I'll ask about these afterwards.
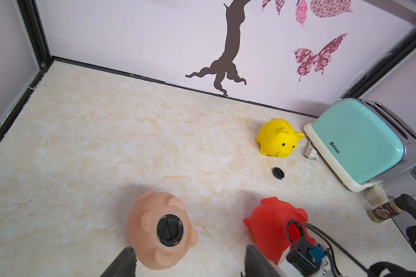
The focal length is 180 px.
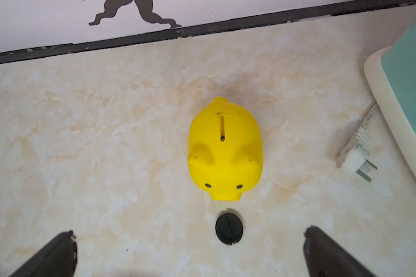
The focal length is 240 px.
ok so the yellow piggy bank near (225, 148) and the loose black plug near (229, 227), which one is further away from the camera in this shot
The loose black plug.
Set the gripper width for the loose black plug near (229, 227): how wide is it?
3.9 cm.
